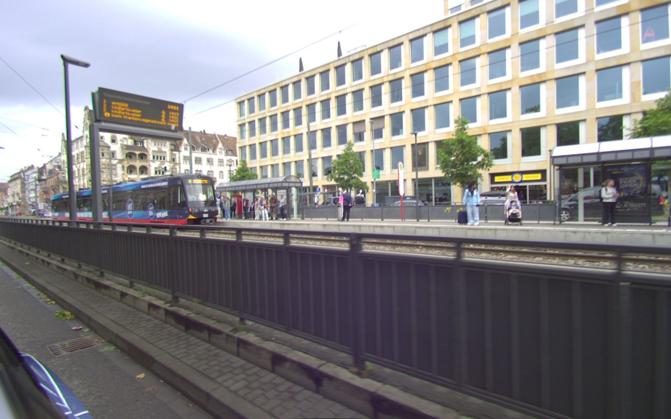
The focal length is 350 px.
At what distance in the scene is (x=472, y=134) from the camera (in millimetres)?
28167

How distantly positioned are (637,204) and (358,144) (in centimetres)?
3256

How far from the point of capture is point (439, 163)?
2991 centimetres

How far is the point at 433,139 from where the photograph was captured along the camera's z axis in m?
36.5

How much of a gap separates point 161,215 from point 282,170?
102 ft

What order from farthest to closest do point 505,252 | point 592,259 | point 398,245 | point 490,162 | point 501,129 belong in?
1. point 501,129
2. point 490,162
3. point 398,245
4. point 505,252
5. point 592,259

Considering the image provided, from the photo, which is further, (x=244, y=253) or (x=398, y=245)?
(x=398, y=245)

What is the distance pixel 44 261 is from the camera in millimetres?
8524

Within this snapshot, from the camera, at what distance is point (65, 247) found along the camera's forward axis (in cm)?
768

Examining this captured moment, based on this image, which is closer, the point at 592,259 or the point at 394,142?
the point at 592,259

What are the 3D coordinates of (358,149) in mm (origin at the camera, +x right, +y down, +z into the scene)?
(3479, -7046, 42940)

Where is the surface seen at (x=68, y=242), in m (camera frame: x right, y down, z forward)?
(-5.64, 0.72, 7.52)

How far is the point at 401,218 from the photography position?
18491 millimetres

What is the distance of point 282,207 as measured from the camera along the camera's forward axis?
78.7 feet

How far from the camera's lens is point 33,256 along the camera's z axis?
9529 millimetres

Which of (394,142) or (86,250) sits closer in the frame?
(86,250)

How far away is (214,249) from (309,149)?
33951 mm

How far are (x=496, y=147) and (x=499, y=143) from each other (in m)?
0.71

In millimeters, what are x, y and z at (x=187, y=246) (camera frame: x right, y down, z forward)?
(-4058, 1058, 9910)

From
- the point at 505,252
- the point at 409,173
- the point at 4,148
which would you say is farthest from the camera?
the point at 409,173

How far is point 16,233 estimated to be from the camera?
12.2m

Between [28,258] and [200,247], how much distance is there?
5341mm

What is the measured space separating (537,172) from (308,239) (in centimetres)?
2542
